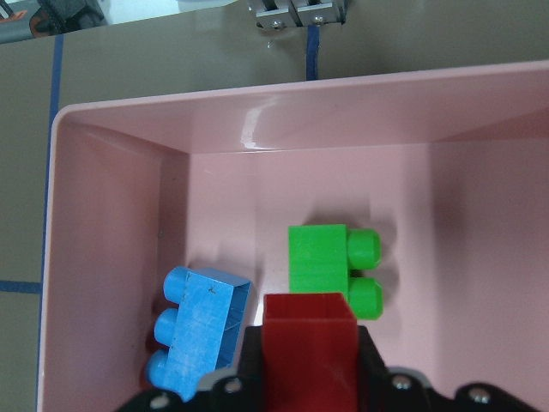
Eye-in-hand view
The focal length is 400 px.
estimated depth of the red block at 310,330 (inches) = 5.3
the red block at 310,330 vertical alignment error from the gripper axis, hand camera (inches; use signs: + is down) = -0.7
